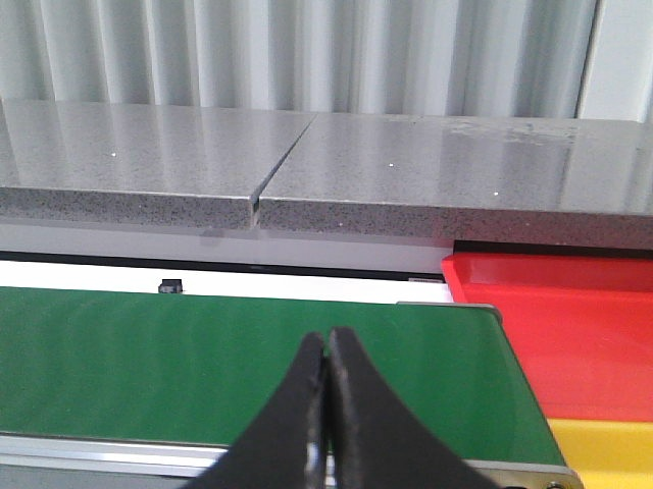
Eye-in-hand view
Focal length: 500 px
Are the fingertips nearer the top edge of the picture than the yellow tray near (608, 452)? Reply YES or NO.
YES.
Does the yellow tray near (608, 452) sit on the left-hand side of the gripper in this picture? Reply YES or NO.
NO
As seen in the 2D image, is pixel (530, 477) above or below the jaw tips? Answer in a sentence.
In the 2D image, pixel (530, 477) is below the jaw tips.
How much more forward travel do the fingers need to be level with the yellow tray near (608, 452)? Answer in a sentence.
The yellow tray near (608, 452) is 15.8 cm ahead.
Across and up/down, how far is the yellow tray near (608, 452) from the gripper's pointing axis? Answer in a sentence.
Move the gripper 17.9 cm right and 17.6 cm down.
